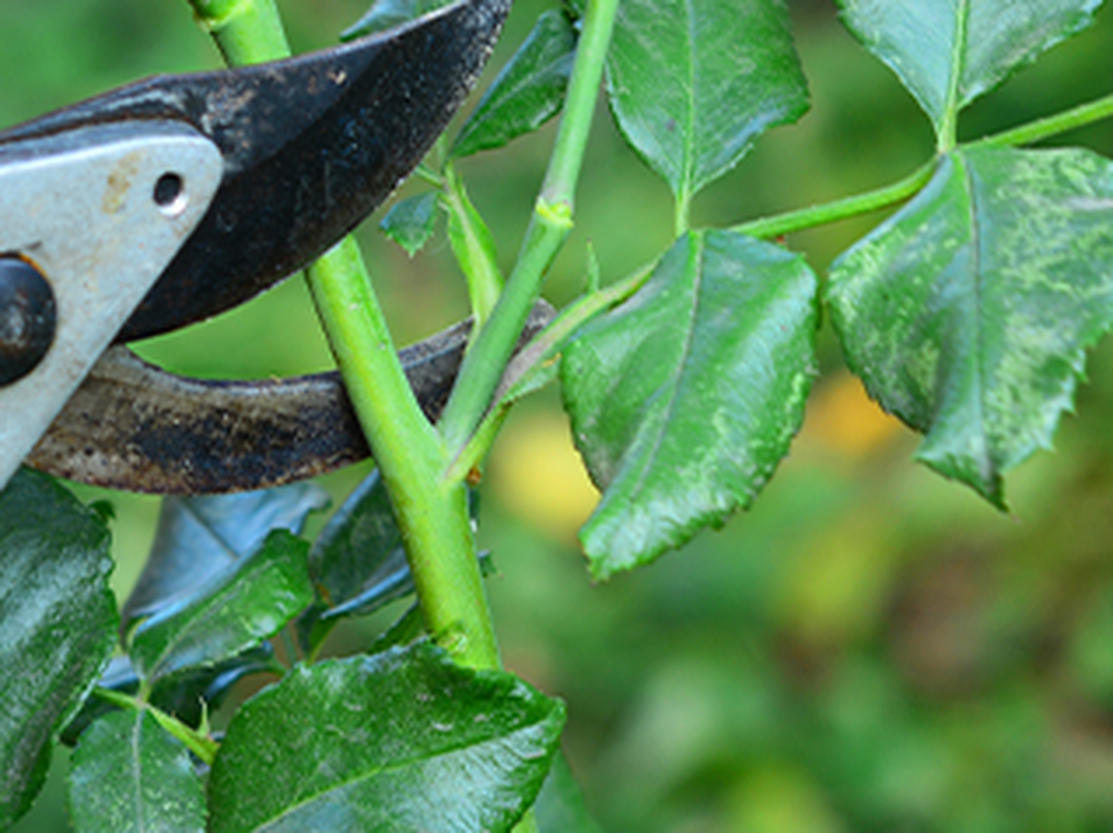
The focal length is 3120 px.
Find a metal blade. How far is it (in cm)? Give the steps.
Pixel: (295, 148)
Edges: (120, 337), (512, 1)
Size in the image = sqrt((512 - 120)**2 + (337 - 1)**2) = 516 px
Real size ~ 4.5 cm
Depth = focal length * real size / size in the image = 3120 * 4.5 / 516 = 27.2 cm
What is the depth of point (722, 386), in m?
0.247
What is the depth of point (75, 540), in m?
0.277
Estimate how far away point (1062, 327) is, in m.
0.240
